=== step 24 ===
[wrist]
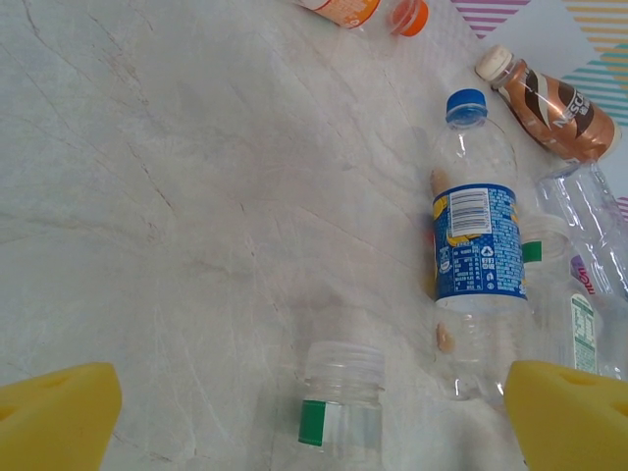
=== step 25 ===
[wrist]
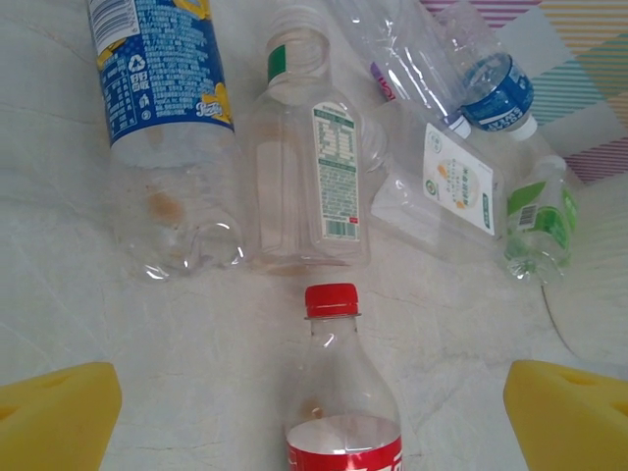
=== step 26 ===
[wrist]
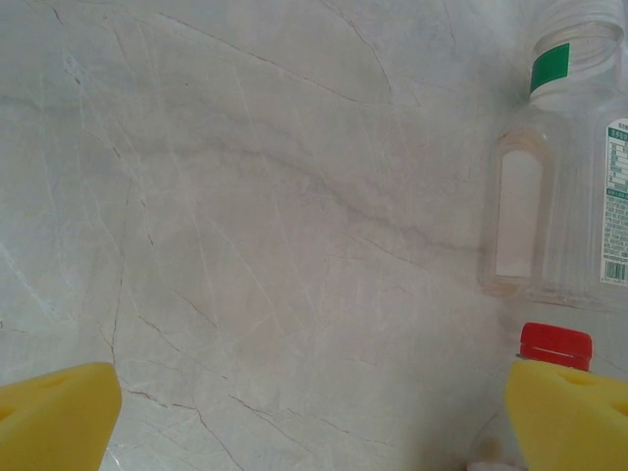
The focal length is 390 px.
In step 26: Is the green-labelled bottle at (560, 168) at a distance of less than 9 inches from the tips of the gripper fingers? Yes.
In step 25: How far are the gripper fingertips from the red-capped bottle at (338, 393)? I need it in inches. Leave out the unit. 4.8
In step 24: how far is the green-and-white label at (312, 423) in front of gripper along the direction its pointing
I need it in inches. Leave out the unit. 2.1
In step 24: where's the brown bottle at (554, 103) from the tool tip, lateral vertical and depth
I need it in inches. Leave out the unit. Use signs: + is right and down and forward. [9.7, -1.0, 13.1]
